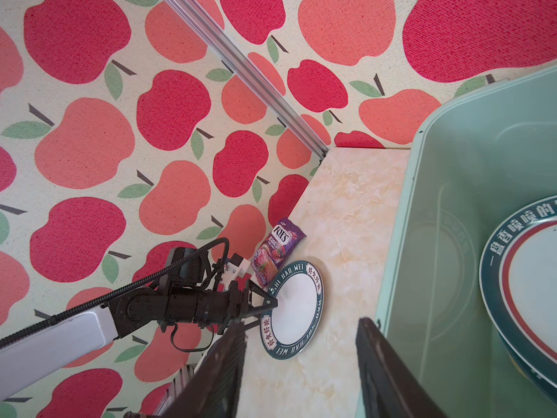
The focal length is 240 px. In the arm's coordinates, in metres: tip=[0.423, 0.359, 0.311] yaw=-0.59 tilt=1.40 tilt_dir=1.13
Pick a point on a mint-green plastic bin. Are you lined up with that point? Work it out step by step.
Mint-green plastic bin: pixel (540, 135)
Going straight down, the gripper lands: below the picture
Offset right in the picture ≈ 0.164 m
Offset up in the picture ≈ 0.154 m
Picture right, in the arm's axes = (cos(yaw), sin(yaw)) = (cos(-0.59), sin(-0.59)) = (0.831, -0.556)
Picture up, in the arm's axes = (-sin(yaw), cos(yaw)) = (0.556, 0.831)
Move = offset right · picture right + offset up · picture up = 0.164 · (0.831, -0.556) + 0.154 · (0.556, 0.831) = (0.222, 0.037) m
New position = tip + move = (0.423, 0.359) + (0.222, 0.037) = (0.645, 0.396) m
Length of the move = √(0.222² + 0.037²) = 0.225 m
Lined up (within 0.02 m)? 0.225 ≥ 0.02, so no
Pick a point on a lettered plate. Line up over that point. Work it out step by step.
Lettered plate: pixel (290, 323)
Going straight down, the gripper lands: below the picture
Offset right in the picture ≈ -0.274 m
Offset up in the picture ≈ 0.178 m
Picture right, in the arm's axes = (cos(yaw), sin(yaw)) = (cos(-0.59), sin(-0.59)) = (0.831, -0.556)
Picture up, in the arm's axes = (-sin(yaw), cos(yaw)) = (0.556, 0.831)
Move = offset right · picture right + offset up · picture up = -0.274 · (0.831, -0.556) + 0.178 · (0.556, 0.831) = (-0.129, 0.300) m
New position = tip + move = (0.423, 0.359) + (-0.129, 0.300) = (0.294, 0.659) m
Length of the move = √((-0.129)² + 0.300²) = 0.327 m
Lined up to begin with (within 0.02 m)? 0.327 ≥ 0.02, so no
